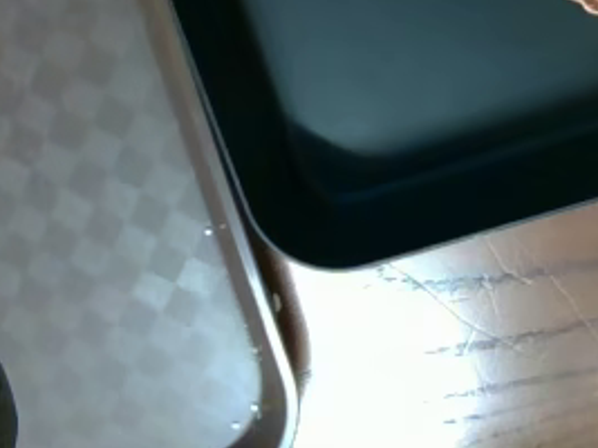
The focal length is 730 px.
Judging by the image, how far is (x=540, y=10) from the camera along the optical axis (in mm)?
211

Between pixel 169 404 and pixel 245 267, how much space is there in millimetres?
66

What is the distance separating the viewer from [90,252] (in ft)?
0.856

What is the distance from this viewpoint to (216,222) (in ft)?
0.816

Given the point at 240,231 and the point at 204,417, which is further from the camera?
the point at 204,417

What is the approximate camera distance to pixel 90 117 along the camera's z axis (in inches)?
9.64

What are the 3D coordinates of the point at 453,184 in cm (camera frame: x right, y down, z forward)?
(4.9, -1.2, 22.6)

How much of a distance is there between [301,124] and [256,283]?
0.182 feet

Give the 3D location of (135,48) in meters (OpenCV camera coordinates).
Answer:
(-0.053, -0.057, 0.235)

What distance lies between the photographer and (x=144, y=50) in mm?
234

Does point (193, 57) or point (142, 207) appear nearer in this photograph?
point (193, 57)

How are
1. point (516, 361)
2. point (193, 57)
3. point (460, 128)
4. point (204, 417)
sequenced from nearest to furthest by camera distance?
point (193, 57)
point (460, 128)
point (516, 361)
point (204, 417)

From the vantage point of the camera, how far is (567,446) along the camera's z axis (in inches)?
10.20

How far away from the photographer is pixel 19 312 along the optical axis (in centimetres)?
27.4

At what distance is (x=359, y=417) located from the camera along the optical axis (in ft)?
0.878

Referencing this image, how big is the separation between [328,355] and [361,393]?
1.9 centimetres

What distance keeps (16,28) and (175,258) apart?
0.094 meters

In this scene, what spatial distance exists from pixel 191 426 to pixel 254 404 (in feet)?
0.088

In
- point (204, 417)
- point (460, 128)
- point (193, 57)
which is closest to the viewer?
point (193, 57)

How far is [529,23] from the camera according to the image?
21.2cm

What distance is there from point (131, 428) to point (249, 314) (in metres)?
0.069

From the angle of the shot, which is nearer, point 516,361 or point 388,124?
point 388,124

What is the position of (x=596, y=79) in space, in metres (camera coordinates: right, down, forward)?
(0.091, -0.044, 0.215)
